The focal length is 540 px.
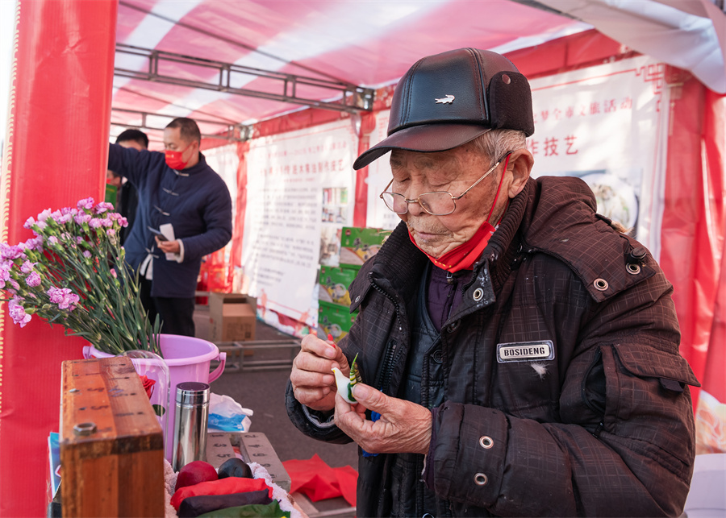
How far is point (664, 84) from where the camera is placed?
3.10 m

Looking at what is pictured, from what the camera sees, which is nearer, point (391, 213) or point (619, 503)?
point (619, 503)

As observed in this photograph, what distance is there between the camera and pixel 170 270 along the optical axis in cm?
333

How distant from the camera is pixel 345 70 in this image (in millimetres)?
5348

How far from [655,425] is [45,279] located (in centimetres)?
158

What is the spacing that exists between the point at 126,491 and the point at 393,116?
33.9 inches

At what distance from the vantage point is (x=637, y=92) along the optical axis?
3256mm

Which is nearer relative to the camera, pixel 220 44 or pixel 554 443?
pixel 554 443

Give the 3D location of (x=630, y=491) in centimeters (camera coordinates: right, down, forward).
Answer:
(44, 38, 88)

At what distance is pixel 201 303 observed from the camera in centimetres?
935

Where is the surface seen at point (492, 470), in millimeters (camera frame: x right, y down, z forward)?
(216, 352, 900)

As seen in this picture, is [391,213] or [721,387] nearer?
[721,387]

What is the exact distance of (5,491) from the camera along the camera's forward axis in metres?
1.80

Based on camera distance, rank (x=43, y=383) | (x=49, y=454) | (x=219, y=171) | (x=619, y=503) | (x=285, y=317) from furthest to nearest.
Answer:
1. (x=219, y=171)
2. (x=285, y=317)
3. (x=43, y=383)
4. (x=49, y=454)
5. (x=619, y=503)

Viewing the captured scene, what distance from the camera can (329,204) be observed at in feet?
21.1

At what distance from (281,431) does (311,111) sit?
4.26 meters

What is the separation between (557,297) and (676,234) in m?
2.52

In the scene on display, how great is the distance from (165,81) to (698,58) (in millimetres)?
4767

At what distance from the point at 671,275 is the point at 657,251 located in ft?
0.57

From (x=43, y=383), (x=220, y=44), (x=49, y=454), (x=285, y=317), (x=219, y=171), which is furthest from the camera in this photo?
(x=219, y=171)

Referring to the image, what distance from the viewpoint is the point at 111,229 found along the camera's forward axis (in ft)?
5.65

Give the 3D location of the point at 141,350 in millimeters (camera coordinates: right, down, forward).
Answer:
(-618, 256, 1507)

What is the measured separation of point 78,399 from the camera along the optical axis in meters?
0.74
